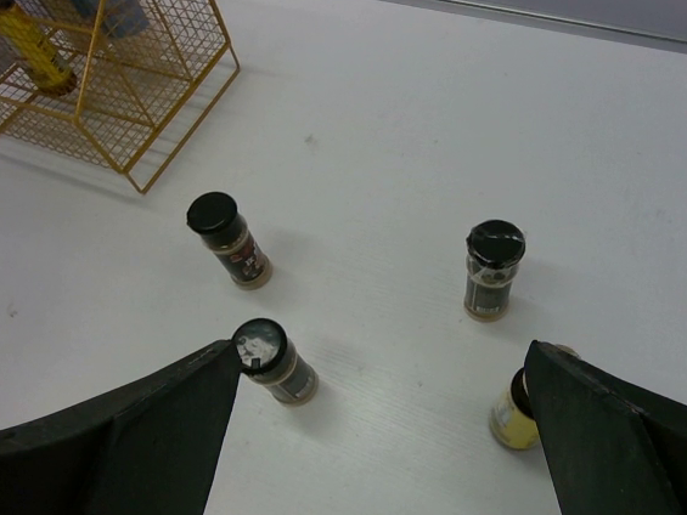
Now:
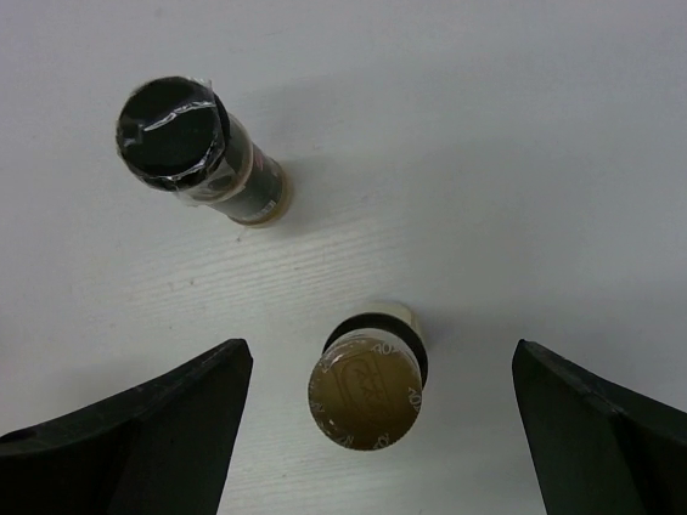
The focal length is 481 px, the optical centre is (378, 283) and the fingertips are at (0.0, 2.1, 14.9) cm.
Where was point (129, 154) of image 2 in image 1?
[473, 241]
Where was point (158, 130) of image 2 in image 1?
[492, 239]
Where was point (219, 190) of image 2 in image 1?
[494, 279]
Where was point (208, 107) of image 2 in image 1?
[520, 241]
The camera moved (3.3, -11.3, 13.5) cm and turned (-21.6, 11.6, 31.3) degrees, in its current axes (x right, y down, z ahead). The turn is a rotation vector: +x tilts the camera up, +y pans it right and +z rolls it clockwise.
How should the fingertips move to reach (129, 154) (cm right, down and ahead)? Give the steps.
In image 1: (473, 241)
Lens distortion: small
Without the rotation = (473, 241) rotated by (21.6, -11.6, -31.3) degrees = (291, 30)
Parallax in x = 291 - 129 = 162 px
Pixels from centre = 291 - 378 = -87 px
Depth = (focal length × move right - pixels from centre × move ahead) / parallax = (481 × 3.3 - (-87) × 13.5) / 162 = (1587.3 - (-1174.5)) / 162 = 2761.8 / 162 = 17.0 cm
Right of the camera = (x - centre x) × depth / focal length = (129 - 378) × 17.0 / 481 = -8.8 cm
Down from the camera = (y - centre y) × depth / focal length = (154 - 283) × 17.0 / 481 = -4.6 cm
Offset = (right, down, depth) - fingertips = (-8.8, -4.6, 17.0) - (0.0, 2.1, 14.9) = (-8.8, -6.7, 2.1) cm
Would closing now pinch that exact spot? no
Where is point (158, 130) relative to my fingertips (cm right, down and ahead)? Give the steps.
In image 1: (492, 239)
Lens distortion: small
Without the rotation = (492, 239) rotated by (21.6, -11.6, -31.3) degrees = (308, 18)
Parallax in x = 308 - 158 = 150 px
Pixels from centre = 308 - 378 = -70 px
Depth = (focal length × move right - pixels from centre × move ahead) / parallax = (481 × 3.3 - (-70) × 13.5) / 150 = (1587.3 - (-945)) / 150 = 2532.3 / 150 = 16.9 cm
Right of the camera = (x - centre x) × depth / focal length = (158 - 378) × 16.9 / 481 = -7.7 cm
Down from the camera = (y - centre y) × depth / focal length = (130 - 283) × 16.9 / 481 = -5.4 cm
Offset = (right, down, depth) - fingertips = (-7.7, -5.4, 16.9) - (0.0, 2.1, 14.9) = (-7.7, -7.5, 2.0) cm
Would closing now pinch that exact spot? no
